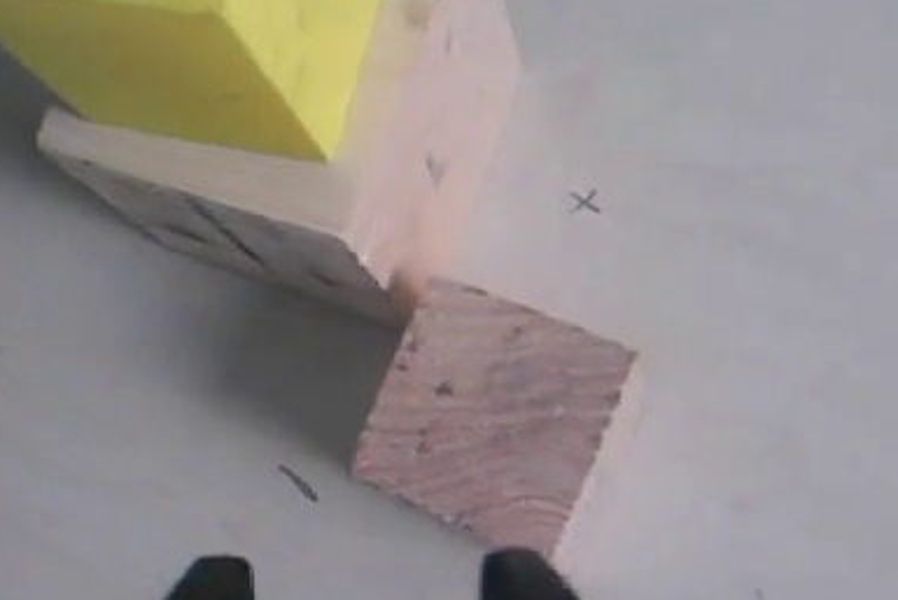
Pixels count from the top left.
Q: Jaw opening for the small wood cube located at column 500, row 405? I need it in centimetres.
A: 4.8 cm
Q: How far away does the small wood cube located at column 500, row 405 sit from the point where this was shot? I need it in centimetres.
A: 24.6 cm
